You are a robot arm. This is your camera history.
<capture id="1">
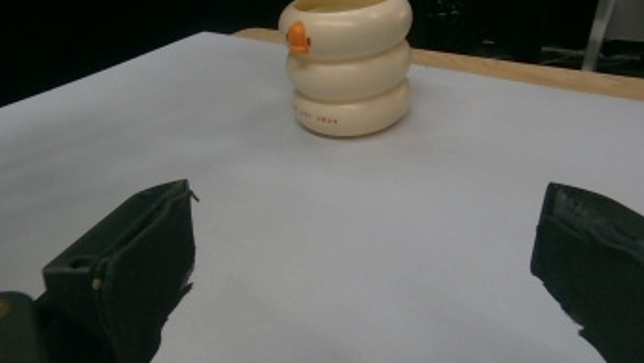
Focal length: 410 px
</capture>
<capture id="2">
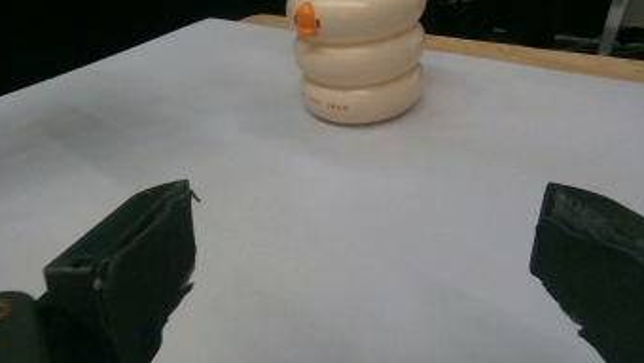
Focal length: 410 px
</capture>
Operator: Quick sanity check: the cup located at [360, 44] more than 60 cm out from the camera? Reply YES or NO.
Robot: NO.
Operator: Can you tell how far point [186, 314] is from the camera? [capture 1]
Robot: About 21.3 cm.
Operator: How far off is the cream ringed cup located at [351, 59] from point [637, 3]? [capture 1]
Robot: Approximately 150.6 cm.
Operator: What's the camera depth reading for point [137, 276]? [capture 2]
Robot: Maybe 6.8 cm.
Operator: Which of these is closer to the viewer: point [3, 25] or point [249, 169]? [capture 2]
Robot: Point [249, 169] is nearer.
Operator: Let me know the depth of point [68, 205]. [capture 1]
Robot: About 30.8 cm.
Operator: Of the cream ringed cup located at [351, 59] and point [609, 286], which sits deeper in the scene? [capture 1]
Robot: The cream ringed cup located at [351, 59] is the farther one.
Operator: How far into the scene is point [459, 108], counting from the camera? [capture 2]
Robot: 32.8 cm.
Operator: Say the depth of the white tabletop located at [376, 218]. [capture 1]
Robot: I'd estimate 25.6 cm.
